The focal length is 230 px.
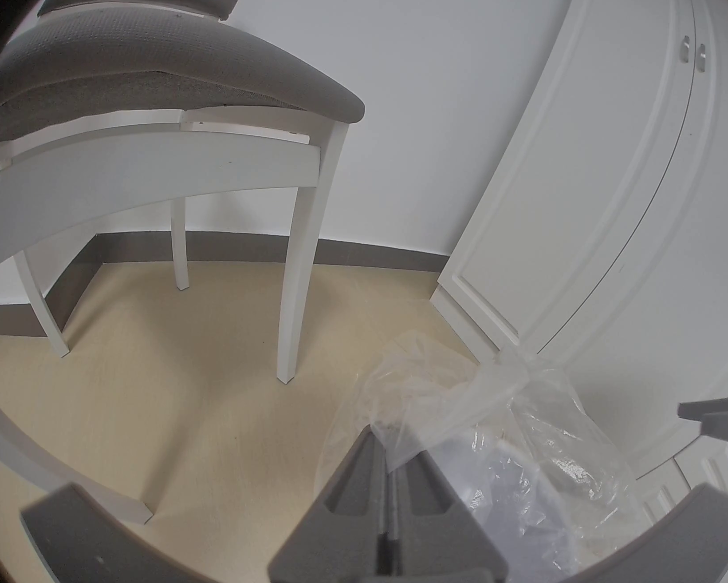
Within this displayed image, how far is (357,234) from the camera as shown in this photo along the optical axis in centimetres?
77.7

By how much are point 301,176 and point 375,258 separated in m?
0.683

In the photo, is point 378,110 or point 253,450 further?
point 378,110

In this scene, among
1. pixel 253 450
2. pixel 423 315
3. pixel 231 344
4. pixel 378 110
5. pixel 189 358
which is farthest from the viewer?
pixel 423 315

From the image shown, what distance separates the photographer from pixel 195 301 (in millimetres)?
486

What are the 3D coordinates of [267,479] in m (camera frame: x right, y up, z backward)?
(-0.148, -0.271, -0.260)

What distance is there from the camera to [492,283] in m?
0.578

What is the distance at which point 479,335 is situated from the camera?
0.621 metres

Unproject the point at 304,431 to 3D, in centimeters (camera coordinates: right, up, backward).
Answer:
(-10.3, -23.3, -34.1)

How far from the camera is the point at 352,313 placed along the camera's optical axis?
24.99 inches

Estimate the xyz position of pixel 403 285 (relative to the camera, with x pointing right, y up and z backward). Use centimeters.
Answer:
(14.8, 2.4, -85.9)

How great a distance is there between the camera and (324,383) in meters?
0.432

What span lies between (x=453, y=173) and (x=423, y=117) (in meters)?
0.237

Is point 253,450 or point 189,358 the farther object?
point 189,358

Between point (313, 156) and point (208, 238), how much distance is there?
0.554 metres

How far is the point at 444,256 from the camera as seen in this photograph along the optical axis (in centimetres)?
101.0

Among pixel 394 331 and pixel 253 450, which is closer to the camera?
pixel 253 450

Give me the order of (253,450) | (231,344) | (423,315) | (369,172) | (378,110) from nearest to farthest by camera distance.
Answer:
(253,450) < (231,344) < (378,110) < (369,172) < (423,315)

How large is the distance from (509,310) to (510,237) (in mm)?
193

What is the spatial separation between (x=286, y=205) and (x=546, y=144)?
0.715 m

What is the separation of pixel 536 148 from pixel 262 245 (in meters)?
0.807

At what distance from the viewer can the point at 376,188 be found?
0.693 meters

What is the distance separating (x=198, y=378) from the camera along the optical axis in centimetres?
34.9
